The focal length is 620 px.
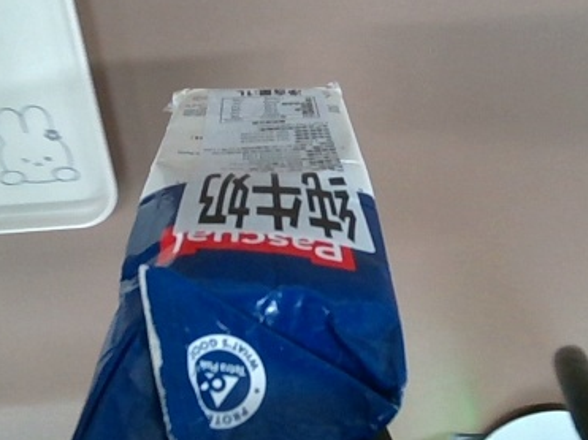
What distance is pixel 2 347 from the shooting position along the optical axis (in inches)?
22.11

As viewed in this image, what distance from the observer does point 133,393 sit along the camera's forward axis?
0.110 m

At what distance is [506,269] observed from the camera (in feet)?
1.736

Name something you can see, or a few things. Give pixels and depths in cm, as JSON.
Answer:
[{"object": "milk", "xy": [257, 323], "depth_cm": 11.9}]

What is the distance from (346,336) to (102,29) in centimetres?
35.1

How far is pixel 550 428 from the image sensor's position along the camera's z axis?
612 millimetres

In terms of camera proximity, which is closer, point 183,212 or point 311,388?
point 311,388

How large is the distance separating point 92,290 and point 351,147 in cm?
38.1

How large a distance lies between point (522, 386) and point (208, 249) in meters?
0.559

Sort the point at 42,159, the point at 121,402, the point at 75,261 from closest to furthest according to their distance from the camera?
the point at 121,402 → the point at 42,159 → the point at 75,261

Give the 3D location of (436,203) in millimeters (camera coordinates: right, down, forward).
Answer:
(114, -14, 490)

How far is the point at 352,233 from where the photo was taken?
0.152 meters

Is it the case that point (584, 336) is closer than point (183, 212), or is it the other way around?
point (183, 212)

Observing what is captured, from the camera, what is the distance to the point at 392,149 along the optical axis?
46.3cm

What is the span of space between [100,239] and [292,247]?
39.2 cm

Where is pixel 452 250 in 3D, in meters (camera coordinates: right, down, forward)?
(0.134, 0.026, 0.517)

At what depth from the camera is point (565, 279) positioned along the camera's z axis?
0.537 metres

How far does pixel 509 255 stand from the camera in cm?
52.0
